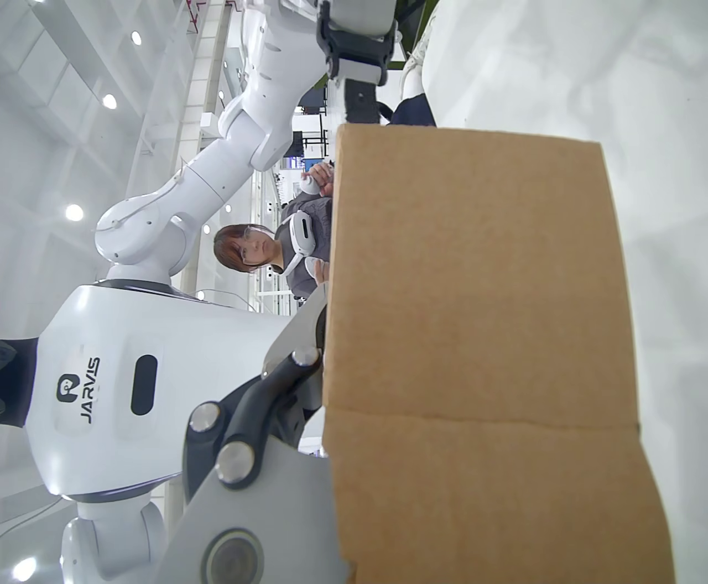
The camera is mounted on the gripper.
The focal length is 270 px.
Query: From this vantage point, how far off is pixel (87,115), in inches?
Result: 130.7 in
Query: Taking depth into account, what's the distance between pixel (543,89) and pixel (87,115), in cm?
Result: 525.6 cm
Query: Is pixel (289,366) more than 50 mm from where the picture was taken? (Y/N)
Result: Y
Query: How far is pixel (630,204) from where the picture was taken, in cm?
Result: 16.3 cm
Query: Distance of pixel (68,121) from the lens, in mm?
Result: 3094 mm
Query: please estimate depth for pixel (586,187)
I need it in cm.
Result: 6.6 cm
